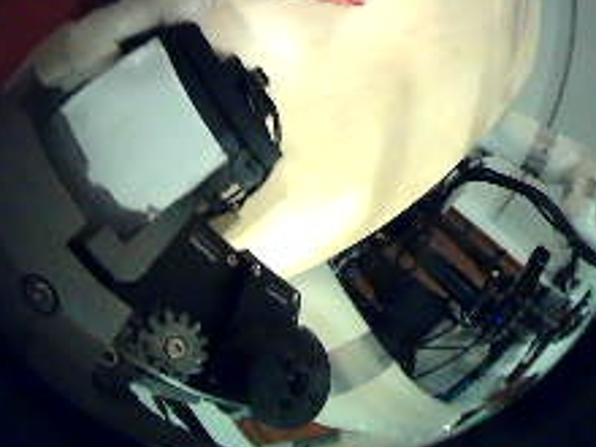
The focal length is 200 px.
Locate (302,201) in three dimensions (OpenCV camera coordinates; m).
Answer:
(0.002, -0.011, 0.116)

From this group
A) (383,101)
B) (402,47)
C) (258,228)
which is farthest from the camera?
(258,228)

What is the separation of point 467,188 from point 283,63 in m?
1.744

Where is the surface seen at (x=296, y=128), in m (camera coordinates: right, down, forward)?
(0.000, -0.036, 0.075)

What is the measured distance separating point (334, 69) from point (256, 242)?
104mm

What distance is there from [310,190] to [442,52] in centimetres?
11.3

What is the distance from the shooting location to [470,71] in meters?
0.102

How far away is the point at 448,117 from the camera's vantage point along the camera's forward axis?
0.421 feet

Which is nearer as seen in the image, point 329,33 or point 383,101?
point 329,33

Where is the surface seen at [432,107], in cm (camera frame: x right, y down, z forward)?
(9.1, -6.4, 10.7)

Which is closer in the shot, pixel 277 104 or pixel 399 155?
pixel 277 104

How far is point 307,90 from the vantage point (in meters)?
0.063

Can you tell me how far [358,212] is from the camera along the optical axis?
0.521ft

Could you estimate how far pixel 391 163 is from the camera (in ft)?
0.425

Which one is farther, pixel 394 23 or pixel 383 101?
pixel 383 101

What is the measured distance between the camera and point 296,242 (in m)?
0.151

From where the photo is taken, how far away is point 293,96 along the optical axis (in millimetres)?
63

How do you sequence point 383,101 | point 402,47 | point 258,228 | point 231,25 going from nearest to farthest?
point 231,25, point 402,47, point 383,101, point 258,228

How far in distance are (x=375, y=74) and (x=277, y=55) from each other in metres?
0.048

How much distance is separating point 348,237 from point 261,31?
0.552ft

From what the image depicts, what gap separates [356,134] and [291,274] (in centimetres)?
14.3

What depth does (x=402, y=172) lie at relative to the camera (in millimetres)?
147

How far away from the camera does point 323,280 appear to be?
0.227 m
